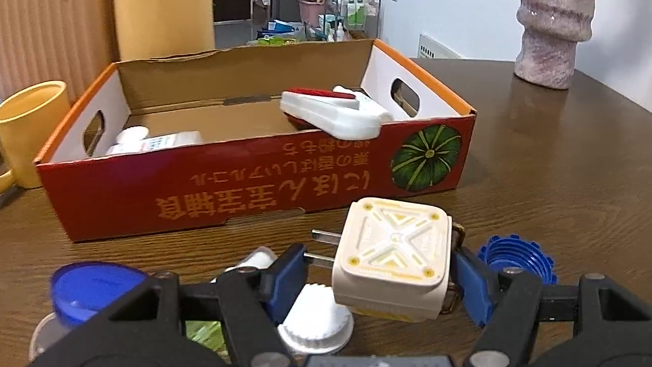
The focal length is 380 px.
Prompt: Can the hand, opened 1.7 centimetres, get around the cream plug adapter located at column 393, row 267? (yes/no)
Response: no

Prompt: Straight-line distance, the cream plug adapter located at column 393, row 267 to the red cardboard box located at column 261, row 177? Round it.
Response: About 14 centimetres, straight-line.

Prompt: Compare the depth of the brown table located at column 608, row 151 and the red cardboard box located at column 261, row 177; which is closer to the camera?
Response: The red cardboard box is in front.

Prompt: Compute the depth of the cream plug adapter located at column 393, row 267 in camera coordinates. Round it.
Response: Roughly 13 centimetres from the viewpoint.

